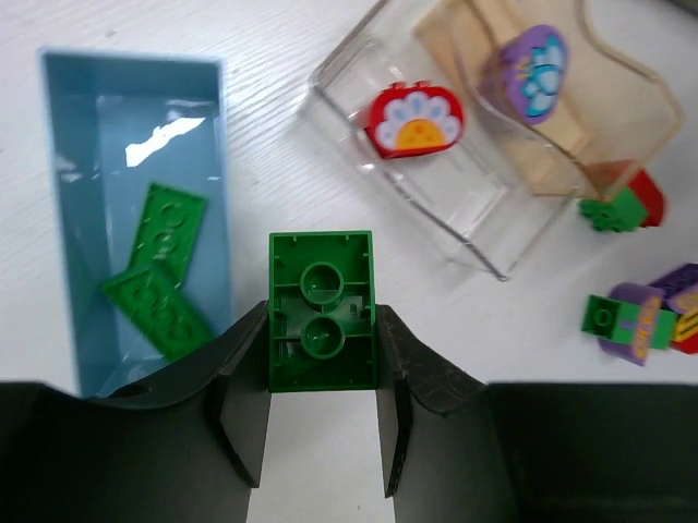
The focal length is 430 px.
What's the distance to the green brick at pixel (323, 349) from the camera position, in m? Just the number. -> 0.130
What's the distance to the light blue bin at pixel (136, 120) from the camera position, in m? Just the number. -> 0.246
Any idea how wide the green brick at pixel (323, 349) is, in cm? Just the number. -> 3.2
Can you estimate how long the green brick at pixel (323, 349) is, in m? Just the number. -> 0.049
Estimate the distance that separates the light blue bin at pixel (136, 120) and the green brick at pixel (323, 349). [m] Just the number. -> 0.196
